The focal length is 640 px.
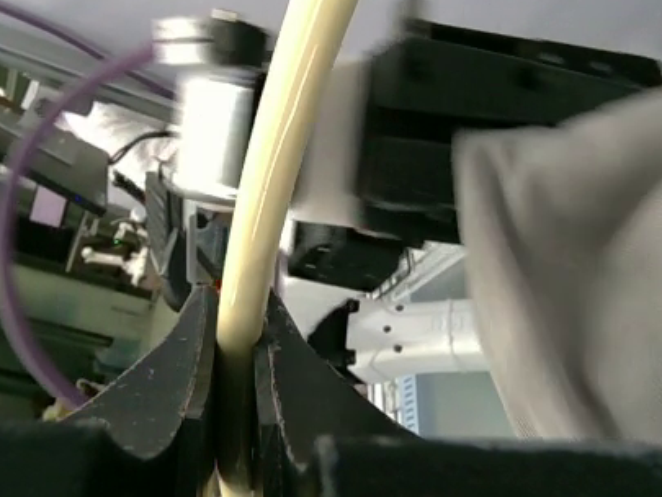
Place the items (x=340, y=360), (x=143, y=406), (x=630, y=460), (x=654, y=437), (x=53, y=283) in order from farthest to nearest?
(x=53, y=283), (x=340, y=360), (x=654, y=437), (x=143, y=406), (x=630, y=460)

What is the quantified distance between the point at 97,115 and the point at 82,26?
4.93 inches

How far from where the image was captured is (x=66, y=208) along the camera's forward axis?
11.726ft

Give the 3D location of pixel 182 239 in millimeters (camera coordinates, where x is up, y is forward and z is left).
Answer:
(11, 756, 179)

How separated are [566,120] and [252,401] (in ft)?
0.441

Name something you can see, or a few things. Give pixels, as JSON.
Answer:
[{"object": "hanger", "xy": [280, 169]}, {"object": "trousers", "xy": [615, 283]}]

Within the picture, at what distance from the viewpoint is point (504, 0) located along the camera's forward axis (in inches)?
24.30

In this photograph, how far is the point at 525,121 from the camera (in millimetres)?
193

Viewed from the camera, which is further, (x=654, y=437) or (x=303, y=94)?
(x=654, y=437)

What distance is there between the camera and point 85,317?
521.3 cm

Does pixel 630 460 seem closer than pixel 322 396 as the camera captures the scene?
Yes

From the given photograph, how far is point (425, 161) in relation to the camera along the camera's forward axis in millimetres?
198

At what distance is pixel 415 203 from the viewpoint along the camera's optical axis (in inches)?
7.88

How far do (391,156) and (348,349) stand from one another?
37.9cm

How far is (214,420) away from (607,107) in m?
0.159

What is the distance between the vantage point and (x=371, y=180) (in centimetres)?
20.2

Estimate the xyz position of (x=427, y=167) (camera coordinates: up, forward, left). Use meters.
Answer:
(0.025, 0.198, -0.029)

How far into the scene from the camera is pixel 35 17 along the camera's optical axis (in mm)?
627
